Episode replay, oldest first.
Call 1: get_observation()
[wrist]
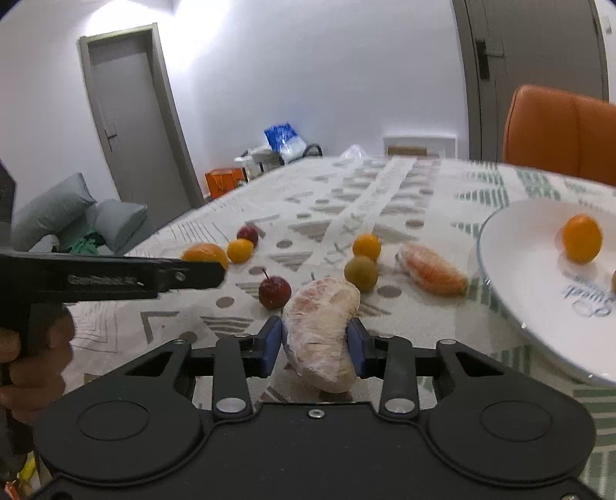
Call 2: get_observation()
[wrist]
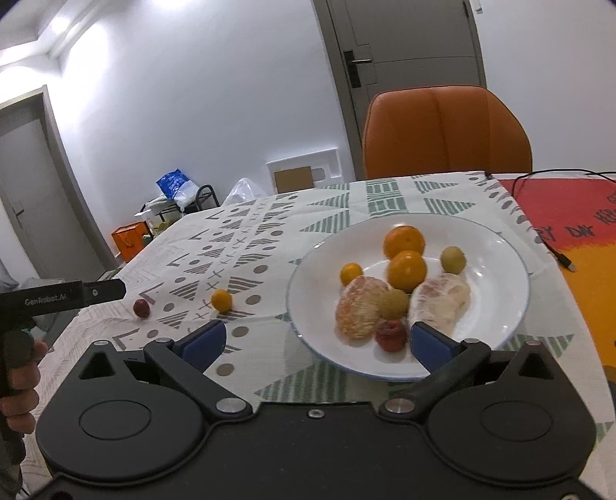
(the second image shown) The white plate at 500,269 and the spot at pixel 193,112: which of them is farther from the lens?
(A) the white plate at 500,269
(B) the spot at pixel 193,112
B
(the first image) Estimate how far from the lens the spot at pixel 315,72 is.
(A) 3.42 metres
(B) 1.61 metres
B
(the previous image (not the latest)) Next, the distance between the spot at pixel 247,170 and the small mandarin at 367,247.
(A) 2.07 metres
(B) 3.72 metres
A
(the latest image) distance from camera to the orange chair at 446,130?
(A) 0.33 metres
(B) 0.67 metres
B
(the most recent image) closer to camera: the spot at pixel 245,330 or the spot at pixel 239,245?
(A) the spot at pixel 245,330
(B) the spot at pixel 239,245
A
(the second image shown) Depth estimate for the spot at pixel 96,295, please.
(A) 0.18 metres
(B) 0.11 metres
A
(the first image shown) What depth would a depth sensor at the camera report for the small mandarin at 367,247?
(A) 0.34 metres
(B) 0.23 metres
B
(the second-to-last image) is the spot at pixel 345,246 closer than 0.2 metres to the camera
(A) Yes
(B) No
B
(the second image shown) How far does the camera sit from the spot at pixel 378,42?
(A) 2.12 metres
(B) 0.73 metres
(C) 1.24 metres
C
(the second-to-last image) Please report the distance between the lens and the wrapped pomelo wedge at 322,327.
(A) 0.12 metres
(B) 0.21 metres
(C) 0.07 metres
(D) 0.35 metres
A
